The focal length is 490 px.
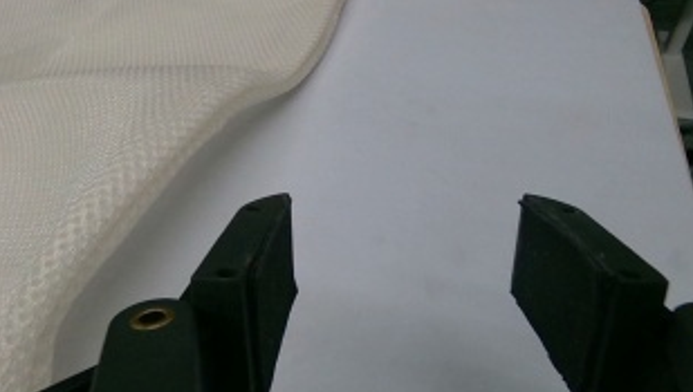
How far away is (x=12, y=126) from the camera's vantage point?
258mm

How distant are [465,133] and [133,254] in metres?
0.163

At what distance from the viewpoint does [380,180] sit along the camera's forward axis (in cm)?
22.4

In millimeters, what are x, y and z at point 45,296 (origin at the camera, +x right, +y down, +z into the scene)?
(-92, 31, 150)

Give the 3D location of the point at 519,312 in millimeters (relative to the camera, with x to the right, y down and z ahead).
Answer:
(62, 42, 172)

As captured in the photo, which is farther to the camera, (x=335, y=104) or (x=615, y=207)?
(x=335, y=104)

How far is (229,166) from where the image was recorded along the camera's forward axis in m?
0.238

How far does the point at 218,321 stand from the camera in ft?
0.237

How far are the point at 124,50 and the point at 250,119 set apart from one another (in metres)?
0.123

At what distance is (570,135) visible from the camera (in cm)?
23.6

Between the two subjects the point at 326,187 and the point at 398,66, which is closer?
the point at 326,187

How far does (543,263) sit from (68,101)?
9.63 inches

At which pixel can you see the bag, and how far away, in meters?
[57,81], 0.258 meters

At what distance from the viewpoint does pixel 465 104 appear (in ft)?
0.848

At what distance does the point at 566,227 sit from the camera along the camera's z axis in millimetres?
86

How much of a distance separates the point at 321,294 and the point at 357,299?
0.046 feet

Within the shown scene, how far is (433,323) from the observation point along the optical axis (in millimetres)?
171

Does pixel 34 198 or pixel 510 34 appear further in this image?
pixel 510 34
